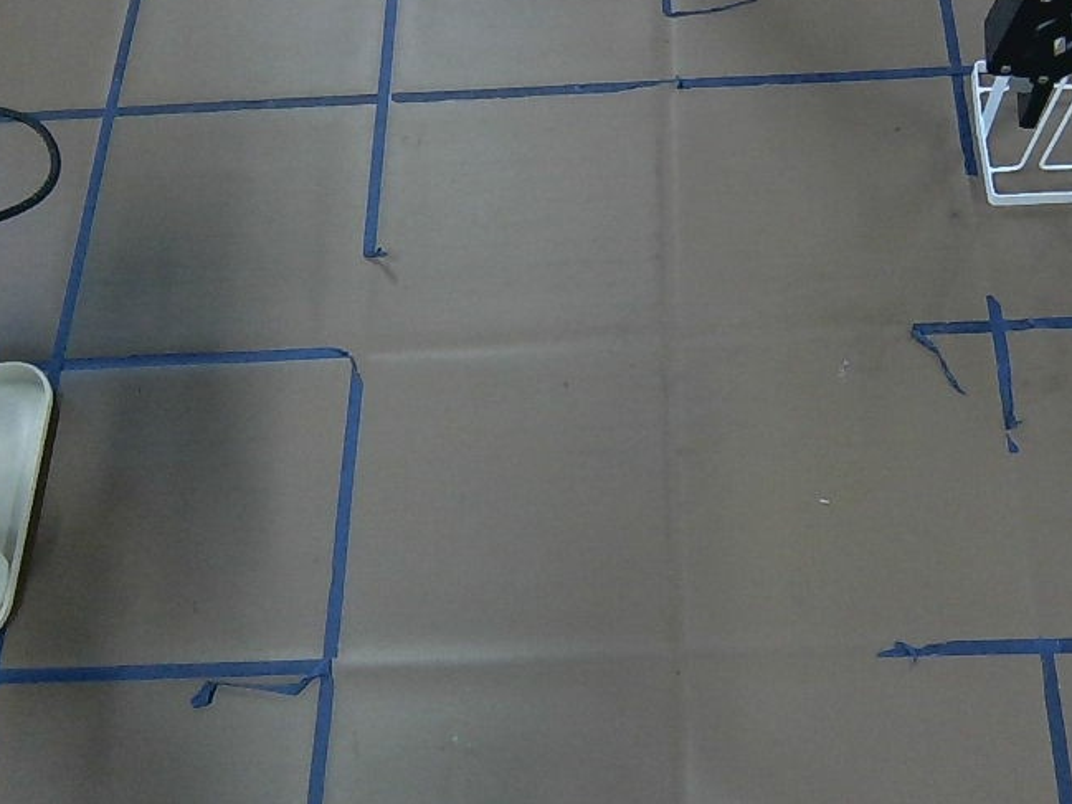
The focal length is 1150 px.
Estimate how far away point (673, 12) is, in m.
1.01
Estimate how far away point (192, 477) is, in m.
0.86
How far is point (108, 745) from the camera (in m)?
0.78
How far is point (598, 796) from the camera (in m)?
0.75
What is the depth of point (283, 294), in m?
0.92
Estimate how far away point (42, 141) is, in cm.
100.4
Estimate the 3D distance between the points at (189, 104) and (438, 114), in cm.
22.0
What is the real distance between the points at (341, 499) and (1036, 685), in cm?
50.1
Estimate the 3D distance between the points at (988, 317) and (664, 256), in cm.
25.3
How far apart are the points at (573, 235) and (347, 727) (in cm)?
40.5
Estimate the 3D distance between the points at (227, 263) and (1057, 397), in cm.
66.0
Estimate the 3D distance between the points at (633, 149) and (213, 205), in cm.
35.1
